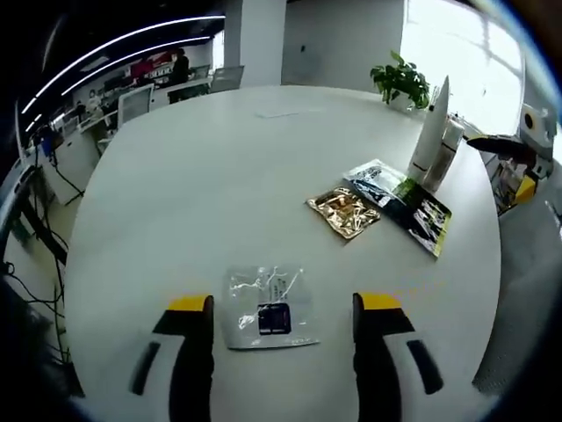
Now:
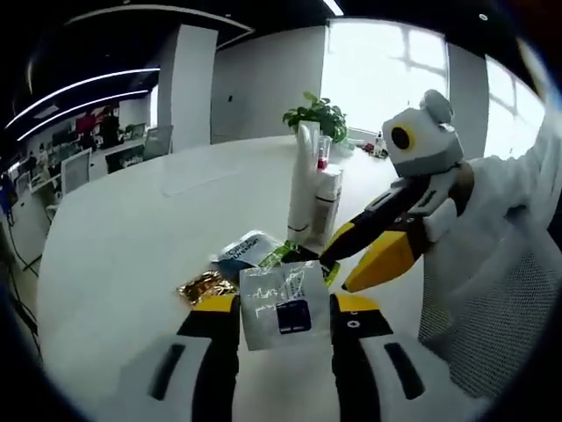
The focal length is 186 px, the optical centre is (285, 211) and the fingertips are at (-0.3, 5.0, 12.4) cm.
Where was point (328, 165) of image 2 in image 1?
[450, 119]
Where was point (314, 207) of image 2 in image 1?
[440, 153]
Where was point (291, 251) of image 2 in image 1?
[414, 188]
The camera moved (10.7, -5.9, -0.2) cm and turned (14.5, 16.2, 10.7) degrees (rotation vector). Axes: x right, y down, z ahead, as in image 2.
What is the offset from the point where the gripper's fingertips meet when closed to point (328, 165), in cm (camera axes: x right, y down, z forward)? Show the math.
Same point in image 1: (450, 119)
Lens distortion: too large to triangulate
Estimated depth ≈ 28.0 cm
Right of the camera ≈ 6.9 cm
Down from the camera ≈ -7.1 cm
Offset = (right, down, depth) - fingertips = (6.9, -7.1, 28.0) - (-0.3, 5.0, 12.4) = (7.2, -12.1, 15.6) cm
If I closed now, would that point be between the fingertips? no
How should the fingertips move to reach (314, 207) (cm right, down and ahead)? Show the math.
Same point in image 1: (440, 153)
Lens distortion: too large to triangulate
Estimated depth ≈ 27.1 cm
Right of the camera ≈ 4.4 cm
Down from the camera ≈ -0.5 cm
Offset = (right, down, depth) - fingertips = (4.4, -0.5, 27.1) - (-0.3, 5.0, 12.4) = (4.7, -5.5, 14.7) cm
If I closed now, would that point be between the fingertips? no
